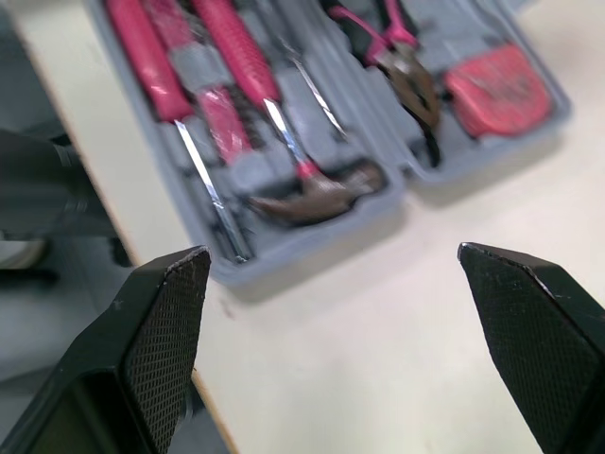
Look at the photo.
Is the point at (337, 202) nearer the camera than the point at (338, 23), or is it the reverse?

Of the point at (337, 202) and the point at (338, 23), the camera is closer to the point at (337, 202).

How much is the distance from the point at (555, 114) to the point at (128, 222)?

The point at (555, 114) and the point at (128, 222) sit about 0.263 metres from each other.

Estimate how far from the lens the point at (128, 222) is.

The estimated depth of the point at (128, 222) from the camera is 0.202 metres.

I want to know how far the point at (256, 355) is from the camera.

The point at (256, 355) sits 0.190 metres from the camera.

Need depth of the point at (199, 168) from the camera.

Relative to the camera, the point at (199, 168) sits at a depth of 0.206 metres.

